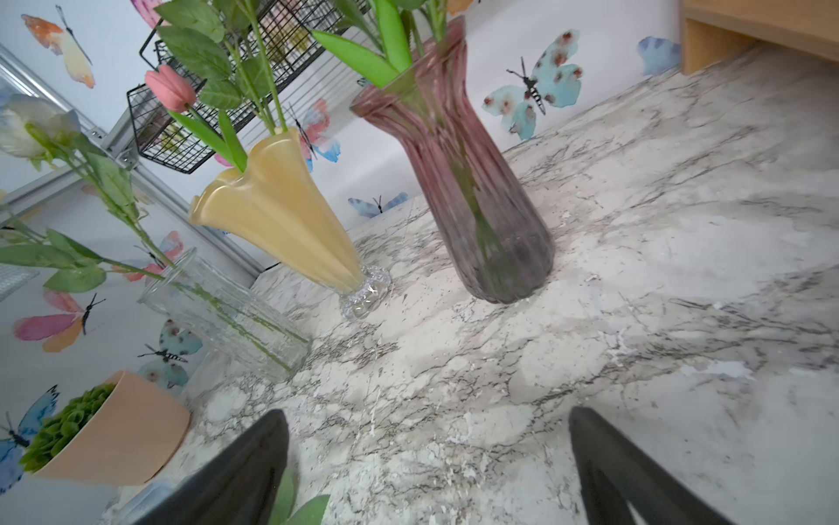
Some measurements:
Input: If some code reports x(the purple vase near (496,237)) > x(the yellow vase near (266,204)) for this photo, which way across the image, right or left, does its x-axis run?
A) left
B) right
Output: B)
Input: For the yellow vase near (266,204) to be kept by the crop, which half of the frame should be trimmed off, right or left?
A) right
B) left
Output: A)
